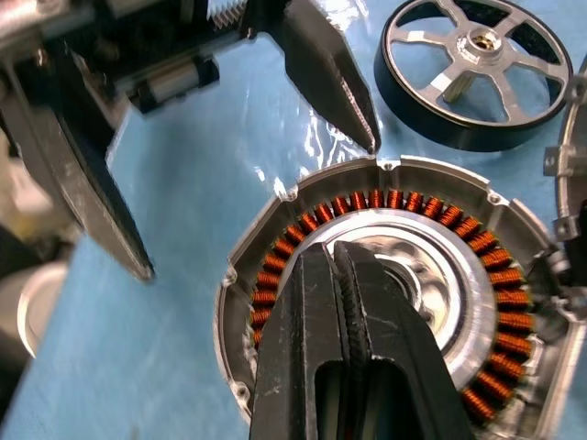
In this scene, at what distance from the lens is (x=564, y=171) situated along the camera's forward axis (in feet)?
0.298

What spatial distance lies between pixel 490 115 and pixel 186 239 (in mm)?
161

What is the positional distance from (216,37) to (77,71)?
47 millimetres

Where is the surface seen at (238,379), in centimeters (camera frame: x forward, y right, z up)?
(10.0, -1.4, -4.3)

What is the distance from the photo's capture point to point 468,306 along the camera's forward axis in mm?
96

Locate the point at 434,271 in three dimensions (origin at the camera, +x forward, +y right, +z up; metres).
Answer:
(0.102, 0.040, -0.014)

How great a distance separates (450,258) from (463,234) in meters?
0.011

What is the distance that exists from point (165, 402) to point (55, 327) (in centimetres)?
6.7

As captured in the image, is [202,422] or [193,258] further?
[193,258]

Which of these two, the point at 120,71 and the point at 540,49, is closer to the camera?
the point at 120,71

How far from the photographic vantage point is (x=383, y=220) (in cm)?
11.4

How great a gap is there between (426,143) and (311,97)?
0.254 ft

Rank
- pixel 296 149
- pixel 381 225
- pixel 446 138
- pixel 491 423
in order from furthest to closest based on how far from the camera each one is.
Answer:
pixel 296 149 > pixel 446 138 > pixel 381 225 > pixel 491 423

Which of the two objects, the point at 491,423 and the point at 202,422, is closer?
the point at 491,423

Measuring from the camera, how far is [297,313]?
0.214 ft

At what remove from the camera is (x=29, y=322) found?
0.253 m

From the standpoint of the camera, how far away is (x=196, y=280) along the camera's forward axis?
6.55 inches

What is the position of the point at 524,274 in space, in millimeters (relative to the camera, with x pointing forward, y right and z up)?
(103, 67, -15)

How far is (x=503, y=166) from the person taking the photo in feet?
0.548

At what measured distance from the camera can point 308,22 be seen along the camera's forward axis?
4.39 inches

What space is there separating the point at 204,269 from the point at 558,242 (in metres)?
0.133

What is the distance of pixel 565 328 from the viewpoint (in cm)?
8.9

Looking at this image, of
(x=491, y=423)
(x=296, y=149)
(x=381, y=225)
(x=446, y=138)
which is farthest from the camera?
(x=296, y=149)
